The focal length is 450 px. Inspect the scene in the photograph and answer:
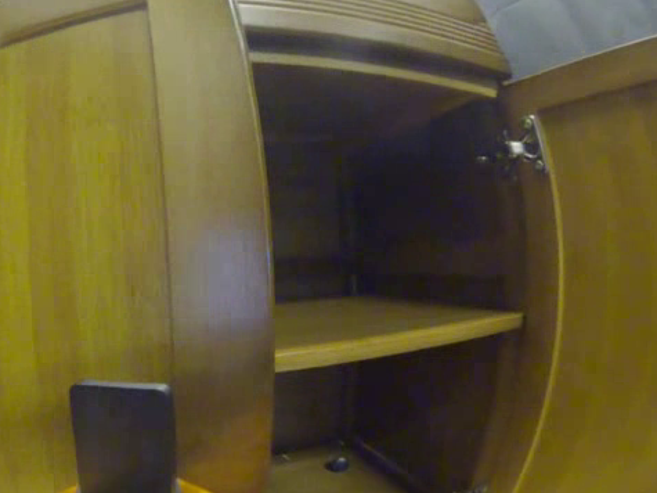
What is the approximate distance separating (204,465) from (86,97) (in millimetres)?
153

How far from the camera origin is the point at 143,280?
0.13m

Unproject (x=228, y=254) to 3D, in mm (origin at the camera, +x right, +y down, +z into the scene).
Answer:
(-31, 3, 133)

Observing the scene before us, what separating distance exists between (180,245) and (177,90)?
0.06 m

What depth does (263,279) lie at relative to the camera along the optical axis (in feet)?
0.44

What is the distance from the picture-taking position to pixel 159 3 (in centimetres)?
13.4

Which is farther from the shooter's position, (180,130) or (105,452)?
(180,130)

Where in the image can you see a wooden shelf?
(390,326)

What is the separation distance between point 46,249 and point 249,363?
8.5 centimetres

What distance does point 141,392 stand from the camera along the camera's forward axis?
0.10 m

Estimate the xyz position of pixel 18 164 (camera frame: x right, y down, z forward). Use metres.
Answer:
(-0.111, -0.038, 0.132)

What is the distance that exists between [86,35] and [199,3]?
1.85 inches

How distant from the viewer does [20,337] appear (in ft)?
0.42

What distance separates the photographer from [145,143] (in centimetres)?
13.4

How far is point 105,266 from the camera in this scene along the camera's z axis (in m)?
0.13

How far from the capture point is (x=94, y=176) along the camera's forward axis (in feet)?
0.44
